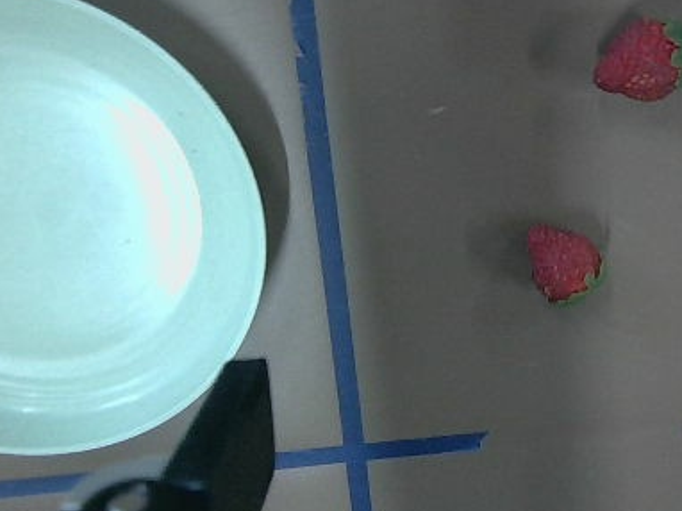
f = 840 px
Which is closer to the gripper's jaws: the strawberry seen at x=647, y=63, or the plate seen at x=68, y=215? Return JSON.
Answer:
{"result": "strawberry"}
